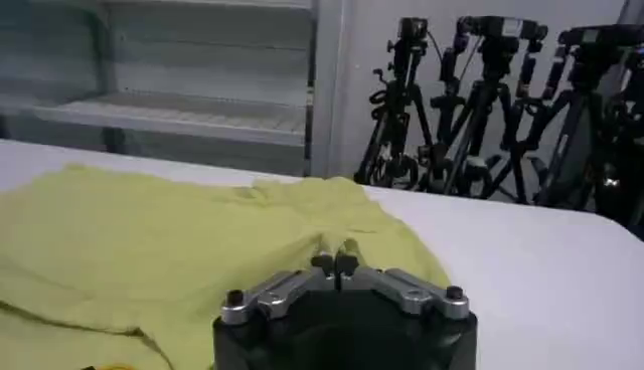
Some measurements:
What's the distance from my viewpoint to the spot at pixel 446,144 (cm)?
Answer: About 105.1 cm.
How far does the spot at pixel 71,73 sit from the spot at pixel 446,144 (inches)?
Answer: About 52.9 in.
